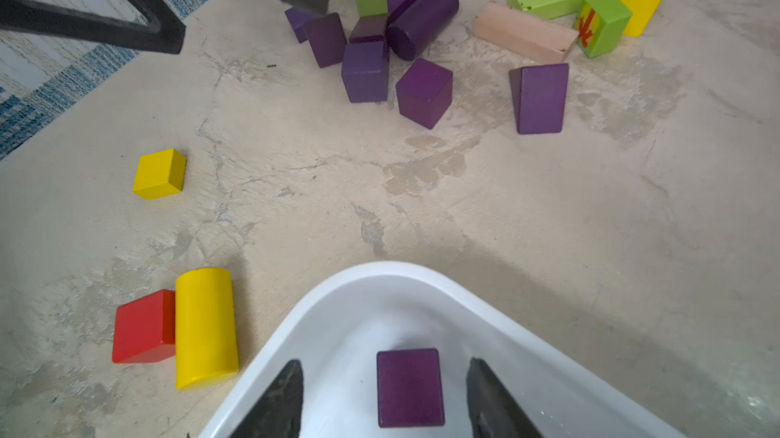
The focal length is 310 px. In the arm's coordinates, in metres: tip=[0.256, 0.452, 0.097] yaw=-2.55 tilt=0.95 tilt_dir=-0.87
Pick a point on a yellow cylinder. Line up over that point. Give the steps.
Yellow cylinder: pixel (205, 327)
Going straight down, the gripper lands at: (404, 382)
Error right in the picture ≈ -0.109 m
Error up in the picture ≈ 0.024 m
Picture right, in the arm's axes = (cos(yaw), sin(yaw)) = (cos(-2.55), sin(-2.55)) = (-0.830, -0.558)
Picture up, in the arm's axes = (-sin(yaw), cos(yaw)) = (0.558, -0.830)
Move = error right × picture right + error up × picture up = -0.109 × (-0.830, -0.558) + 0.024 × (0.558, -0.830) = (0.104, 0.041) m
Target = tip + move = (0.256, 0.452) + (0.104, 0.041) = (0.360, 0.493) m
Distance to move = √(0.104² + 0.041²) = 0.112 m
Already lined up (within 0.02 m)? 0.112 ≥ 0.02, so no
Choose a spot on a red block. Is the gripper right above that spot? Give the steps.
Red block: pixel (144, 327)
Going straight down, the gripper lands at: (404, 382)
Error right in the picture ≈ -0.145 m
Error up in the picture ≈ 0.024 m
Picture right, in the arm's axes = (cos(yaw), sin(yaw)) = (cos(-2.55), sin(-2.55)) = (-0.830, -0.558)
Picture up, in the arm's axes = (-sin(yaw), cos(yaw)) = (0.558, -0.830)
Move = error right × picture right + error up × picture up = -0.145 × (-0.830, -0.558) + 0.024 × (0.558, -0.830) = (0.134, 0.061) m
Target = tip + move = (0.256, 0.452) + (0.134, 0.061) = (0.390, 0.513) m
Distance to move = √(0.134² + 0.061²) = 0.147 m
Lined up (within 0.02 m)? 0.147 ≥ 0.02, so no
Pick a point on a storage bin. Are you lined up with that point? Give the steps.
Storage bin: pixel (498, 329)
Going straight down, the gripper lands at: (404, 382)
Error right in the picture ≈ 0.039 m
Error up in the picture ≈ 0.016 m
Picture right, in the arm's axes = (cos(yaw), sin(yaw)) = (cos(-2.55), sin(-2.55)) = (-0.830, -0.558)
Picture up, in the arm's axes = (-sin(yaw), cos(yaw)) = (0.558, -0.830)
Move = error right × picture right + error up × picture up = 0.039 × (-0.830, -0.558) + 0.016 × (0.558, -0.830) = (-0.023, -0.035) m
Target = tip + move = (0.256, 0.452) + (-0.023, -0.035) = (0.233, 0.417) m
Distance to move = √((-0.023)² + (-0.035)²) = 0.042 m
Lined up (within 0.02 m)? 0.042 ≥ 0.02, so no
